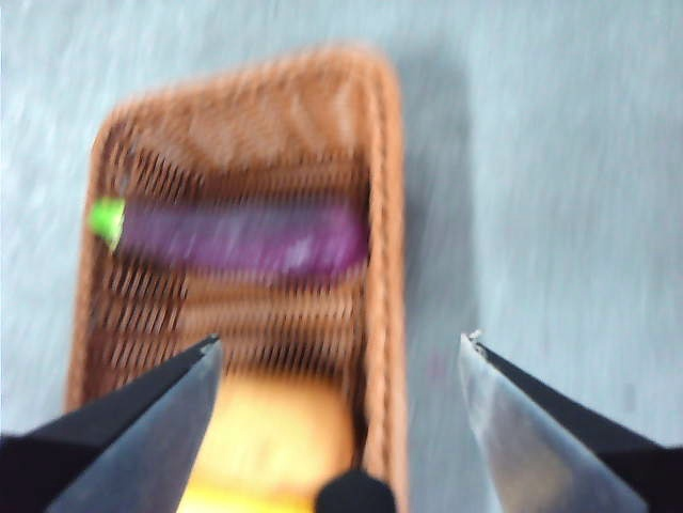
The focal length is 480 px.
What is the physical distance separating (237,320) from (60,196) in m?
0.203

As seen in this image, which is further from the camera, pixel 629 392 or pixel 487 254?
pixel 487 254

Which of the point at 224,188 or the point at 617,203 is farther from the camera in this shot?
the point at 224,188

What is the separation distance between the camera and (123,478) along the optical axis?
82 millimetres

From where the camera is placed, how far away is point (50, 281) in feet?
1.219

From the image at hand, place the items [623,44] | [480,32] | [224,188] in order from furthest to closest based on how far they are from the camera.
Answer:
[224,188] > [480,32] > [623,44]

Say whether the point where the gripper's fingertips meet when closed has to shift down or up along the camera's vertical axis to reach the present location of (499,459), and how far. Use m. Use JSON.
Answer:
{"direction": "down", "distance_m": 0.021}

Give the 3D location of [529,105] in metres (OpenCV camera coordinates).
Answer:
(0.096, -0.080, 0.259)

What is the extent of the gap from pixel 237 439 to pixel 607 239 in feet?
0.647

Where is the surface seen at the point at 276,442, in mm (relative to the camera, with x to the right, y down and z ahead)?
(-31, 81, 207)

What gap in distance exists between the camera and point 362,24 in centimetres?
30.8

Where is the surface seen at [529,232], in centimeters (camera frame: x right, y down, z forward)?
(9.3, -1.2, 24.8)

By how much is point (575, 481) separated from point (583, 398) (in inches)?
6.47

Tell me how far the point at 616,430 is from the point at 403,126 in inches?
8.92

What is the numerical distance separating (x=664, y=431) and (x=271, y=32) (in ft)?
1.064

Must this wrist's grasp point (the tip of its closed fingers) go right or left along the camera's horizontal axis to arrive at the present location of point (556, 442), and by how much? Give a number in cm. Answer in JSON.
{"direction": "right", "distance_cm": 3.8}

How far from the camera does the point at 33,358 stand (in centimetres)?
36.5

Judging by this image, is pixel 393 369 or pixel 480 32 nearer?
pixel 393 369

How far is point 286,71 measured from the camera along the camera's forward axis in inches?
9.54

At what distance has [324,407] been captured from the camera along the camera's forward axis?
8.39 inches

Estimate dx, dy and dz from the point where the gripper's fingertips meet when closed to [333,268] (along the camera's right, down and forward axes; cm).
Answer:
(-0.7, -2.0, 8.4)

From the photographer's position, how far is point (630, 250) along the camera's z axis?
230 mm

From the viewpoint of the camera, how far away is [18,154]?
0.410 m

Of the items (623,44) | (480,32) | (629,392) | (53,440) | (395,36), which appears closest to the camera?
(53,440)

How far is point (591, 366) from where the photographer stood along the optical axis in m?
0.229

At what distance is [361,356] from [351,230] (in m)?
0.084

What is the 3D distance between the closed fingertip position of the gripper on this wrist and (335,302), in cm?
14.0
